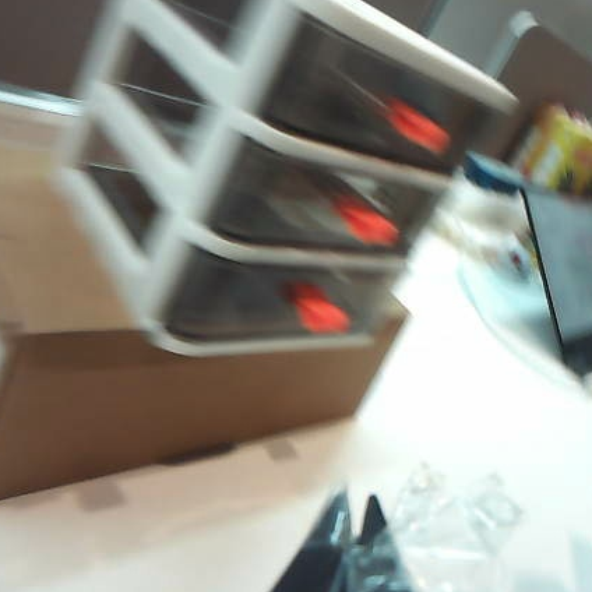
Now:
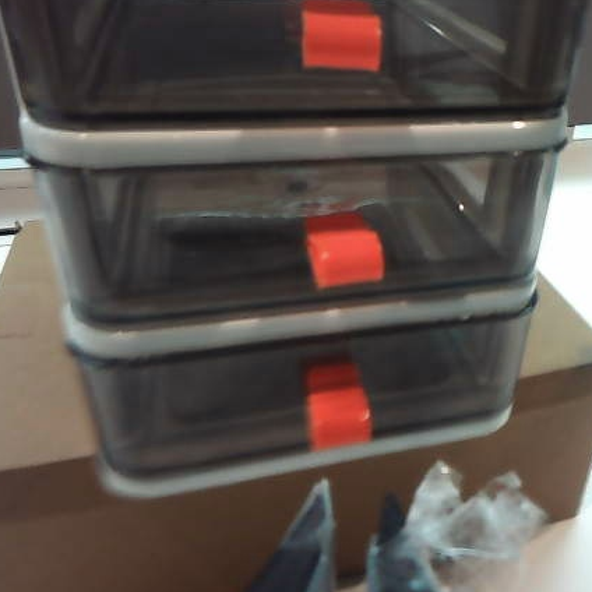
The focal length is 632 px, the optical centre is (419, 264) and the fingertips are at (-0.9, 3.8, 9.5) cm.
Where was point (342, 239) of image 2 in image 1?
[365, 216]
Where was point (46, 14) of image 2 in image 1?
[295, 68]
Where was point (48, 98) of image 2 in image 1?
[282, 115]
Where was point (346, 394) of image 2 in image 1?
[323, 305]
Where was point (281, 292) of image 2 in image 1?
[316, 240]
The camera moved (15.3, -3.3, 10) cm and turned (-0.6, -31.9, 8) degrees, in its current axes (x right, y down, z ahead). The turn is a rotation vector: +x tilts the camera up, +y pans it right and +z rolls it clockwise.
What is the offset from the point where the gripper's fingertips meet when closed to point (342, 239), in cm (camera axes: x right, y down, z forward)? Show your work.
Match in image 1: (365, 216)
Lens distortion: small
Corrected for the turn = (365, 216) rotated by (0.6, 31.9, -8) degrees = (732, 185)
Shift in x = 732 - 342 = 390 px
Pixels from centre = 732 - 419 = 313 px
Depth = (focal length × move right - pixels from centre × move ahead) / shift = (632 × 15.3 - 313 × 10) / 390 = (9669.6 - 3130) / 390 = 6539.6 / 390 = 16.8 cm
Right of the camera = (x - centre x) × depth / focal length = (342 - 419) × 16.8 / 632 = -2.0 cm
Down from the camera = (y - centre y) × depth / focal length = (239 - 264) × 16.8 / 632 = -0.7 cm
Offset = (right, down, depth) - fingertips = (-2.0, -0.7, 16.8) - (-0.9, 3.8, 9.5) = (-1.1, -4.5, 7.3) cm
Between the fingers? no
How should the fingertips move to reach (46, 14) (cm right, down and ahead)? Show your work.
Match in image 1: (295, 68)
Lens distortion: small
Corrected for the turn = (295, 68) rotated by (0.6, 31.9, -8) degrees = (629, 47)
Shift in x = 629 - 46 = 583 px
Pixels from centre = 629 - 419 = 210 px
Depth = (focal length × move right - pixels from centre × move ahead) / shift = (632 × 15.3 - 210 × 10) / 583 = (9669.6 - 2100) / 583 = 7569.6 / 583 = 13.0 cm
Right of the camera = (x - centre x) × depth / focal length = (46 - 419) × 13.0 / 632 = -7.7 cm
Down from the camera = (y - centre y) × depth / focal length = (14 - 264) × 13.0 / 632 = -5.1 cm
Offset = (right, down, depth) - fingertips = (-7.7, -5.1, 13.0) - (-0.9, 3.8, 9.5) = (-6.8, -8.9, 3.5) cm
Between the fingers? no
